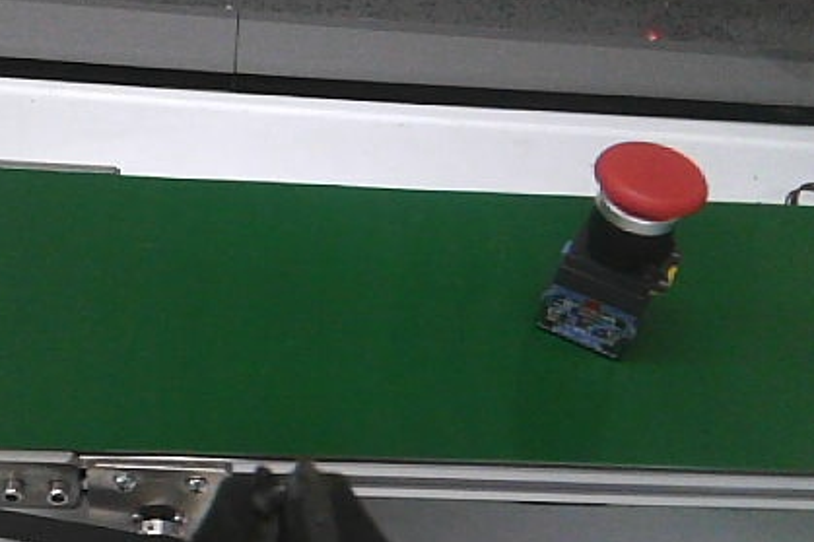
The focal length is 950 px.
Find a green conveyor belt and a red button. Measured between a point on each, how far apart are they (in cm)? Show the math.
Green conveyor belt: at (78, 311), depth ~ 36.2 cm
Red button: at (649, 181), depth ~ 33.1 cm
Gap across the image ~ 20.9 cm
Depth gap = 36.2 - 33.1 = 3.1 cm
Distance = sqrt(gap across the image**2 + depth gap**2) = sqrt(20.9**2 + 3.1**2) = 21.1 cm
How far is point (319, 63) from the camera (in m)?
0.590
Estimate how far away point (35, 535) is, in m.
0.313
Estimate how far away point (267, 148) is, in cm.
55.7
